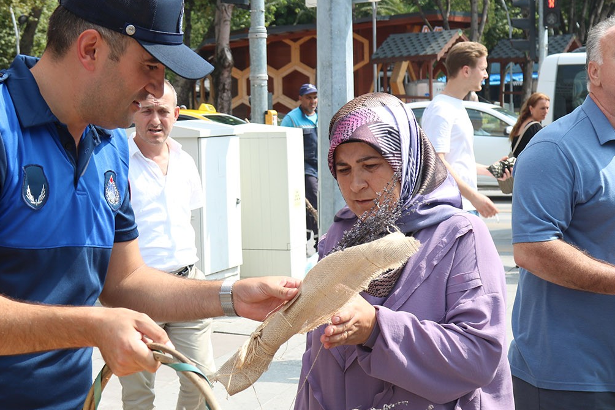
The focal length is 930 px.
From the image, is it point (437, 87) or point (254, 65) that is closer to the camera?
point (254, 65)

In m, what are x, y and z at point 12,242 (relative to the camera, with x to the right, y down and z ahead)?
(-0.63, 0.08, 1.98)

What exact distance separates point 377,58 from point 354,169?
3224 cm

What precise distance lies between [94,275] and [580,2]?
163 ft

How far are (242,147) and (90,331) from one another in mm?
7463

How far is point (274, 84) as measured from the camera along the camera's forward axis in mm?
42015

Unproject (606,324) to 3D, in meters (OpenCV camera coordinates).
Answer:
(0.95, 0.38, 3.01)

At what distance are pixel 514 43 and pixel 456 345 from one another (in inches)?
786

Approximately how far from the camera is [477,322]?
2.43m

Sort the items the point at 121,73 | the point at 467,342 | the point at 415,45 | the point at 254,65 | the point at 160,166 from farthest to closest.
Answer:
the point at 415,45 > the point at 254,65 > the point at 160,166 > the point at 467,342 > the point at 121,73

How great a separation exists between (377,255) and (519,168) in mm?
1287

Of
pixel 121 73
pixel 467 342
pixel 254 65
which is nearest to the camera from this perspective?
pixel 121 73

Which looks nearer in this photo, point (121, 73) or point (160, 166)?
point (121, 73)

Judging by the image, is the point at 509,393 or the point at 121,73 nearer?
the point at 121,73

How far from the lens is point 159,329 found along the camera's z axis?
171cm

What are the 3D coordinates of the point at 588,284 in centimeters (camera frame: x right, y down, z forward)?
(86, 25, 290)

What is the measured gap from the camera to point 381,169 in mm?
2567

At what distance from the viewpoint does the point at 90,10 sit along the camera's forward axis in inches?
79.3

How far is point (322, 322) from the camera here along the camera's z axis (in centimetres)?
210

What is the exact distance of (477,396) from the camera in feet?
8.27

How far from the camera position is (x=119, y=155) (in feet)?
7.94

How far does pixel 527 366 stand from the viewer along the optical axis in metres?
3.11

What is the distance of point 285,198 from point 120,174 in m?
6.67
